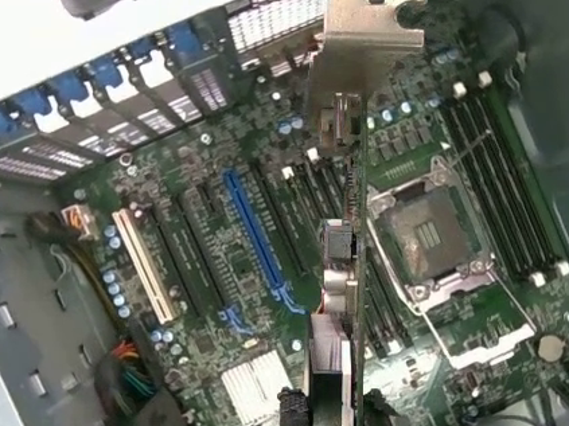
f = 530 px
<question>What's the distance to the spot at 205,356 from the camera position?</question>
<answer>It's about 38.4 cm away.</answer>
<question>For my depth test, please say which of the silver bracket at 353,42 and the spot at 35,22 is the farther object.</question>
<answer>The farther one is the spot at 35,22.</answer>
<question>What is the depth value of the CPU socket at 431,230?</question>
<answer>Depth: 38.4 cm.</answer>
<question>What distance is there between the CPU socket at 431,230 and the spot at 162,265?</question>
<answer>Somewhere around 19.8 cm.</answer>
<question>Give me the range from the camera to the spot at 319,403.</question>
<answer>Somewhere near 13.4 cm.</answer>
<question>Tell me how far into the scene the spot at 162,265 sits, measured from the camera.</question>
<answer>38.9 cm, roughly.</answer>
